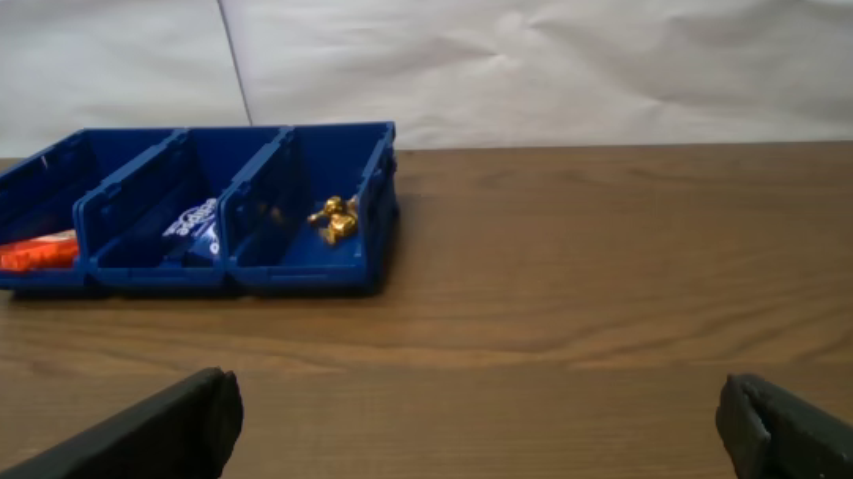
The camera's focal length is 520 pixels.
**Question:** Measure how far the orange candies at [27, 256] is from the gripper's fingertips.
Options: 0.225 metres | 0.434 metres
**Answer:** 0.434 metres

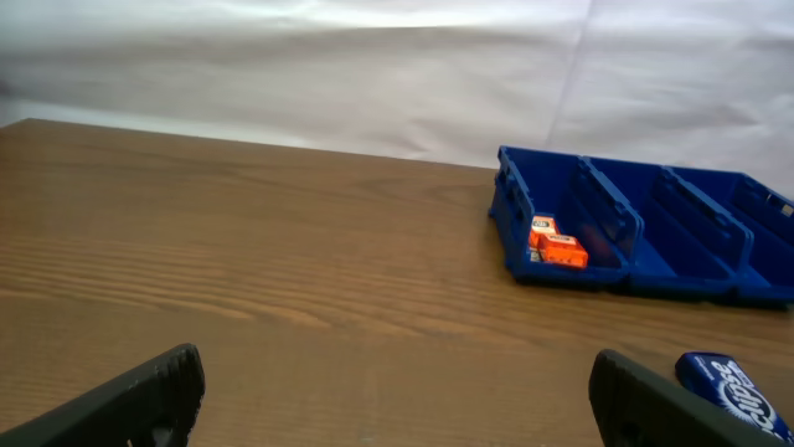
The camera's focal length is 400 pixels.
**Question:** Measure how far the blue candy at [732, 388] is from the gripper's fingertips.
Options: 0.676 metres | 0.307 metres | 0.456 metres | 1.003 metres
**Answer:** 0.307 metres

